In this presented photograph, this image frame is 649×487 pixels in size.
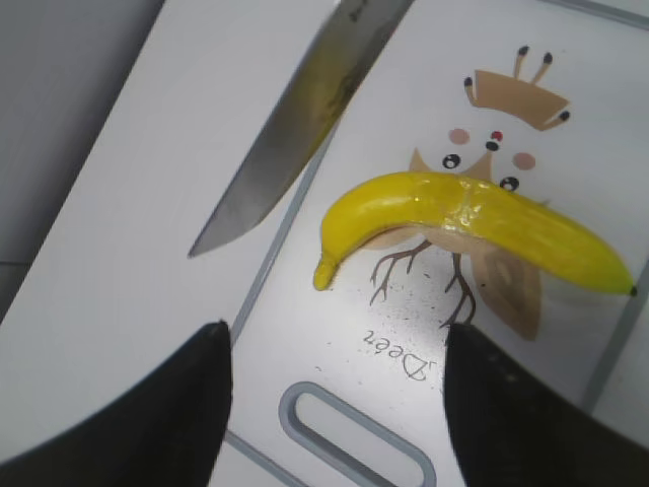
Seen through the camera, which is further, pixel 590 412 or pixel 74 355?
pixel 74 355

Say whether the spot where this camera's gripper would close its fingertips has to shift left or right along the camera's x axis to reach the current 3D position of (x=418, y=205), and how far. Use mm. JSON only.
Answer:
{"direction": "right", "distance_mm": 51}

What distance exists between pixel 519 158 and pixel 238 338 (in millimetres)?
221

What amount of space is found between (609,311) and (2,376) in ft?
1.480

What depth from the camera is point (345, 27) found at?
356 millimetres

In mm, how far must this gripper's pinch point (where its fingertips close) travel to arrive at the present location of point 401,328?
206

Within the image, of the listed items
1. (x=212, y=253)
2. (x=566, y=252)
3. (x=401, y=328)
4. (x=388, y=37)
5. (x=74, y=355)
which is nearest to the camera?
(x=566, y=252)

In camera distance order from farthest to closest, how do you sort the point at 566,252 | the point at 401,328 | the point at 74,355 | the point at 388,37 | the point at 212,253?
the point at 74,355 > the point at 212,253 > the point at 388,37 > the point at 401,328 > the point at 566,252

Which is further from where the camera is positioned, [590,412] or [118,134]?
[118,134]

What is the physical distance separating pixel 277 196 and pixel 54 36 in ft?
0.662

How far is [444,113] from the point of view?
1.069 feet

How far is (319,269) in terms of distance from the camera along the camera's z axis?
0.327m

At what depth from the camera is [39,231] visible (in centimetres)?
43.7

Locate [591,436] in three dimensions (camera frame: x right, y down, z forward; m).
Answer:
(0.039, 0.031, 0.074)

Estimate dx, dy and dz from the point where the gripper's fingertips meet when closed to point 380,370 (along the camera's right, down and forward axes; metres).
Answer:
(0.032, 0.059, 0.200)

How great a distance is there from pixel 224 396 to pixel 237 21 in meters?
0.334

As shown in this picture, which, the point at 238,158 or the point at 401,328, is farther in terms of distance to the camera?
the point at 238,158

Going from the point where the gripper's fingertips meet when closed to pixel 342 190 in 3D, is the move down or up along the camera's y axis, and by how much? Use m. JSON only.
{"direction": "up", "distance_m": 0.059}

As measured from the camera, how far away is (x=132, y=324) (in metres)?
0.381

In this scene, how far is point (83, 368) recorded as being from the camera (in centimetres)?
38.9

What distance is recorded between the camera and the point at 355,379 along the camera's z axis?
0.324m

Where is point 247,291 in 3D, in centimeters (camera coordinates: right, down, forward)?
(-5.7, 4.5, 35.5)

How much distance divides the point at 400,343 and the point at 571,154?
15.6 cm

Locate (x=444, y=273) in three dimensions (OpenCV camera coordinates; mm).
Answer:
(74, 28, 315)

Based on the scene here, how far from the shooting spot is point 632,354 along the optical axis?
28.9 cm

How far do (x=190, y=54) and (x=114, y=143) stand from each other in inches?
3.71

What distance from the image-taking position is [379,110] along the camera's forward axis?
338 mm
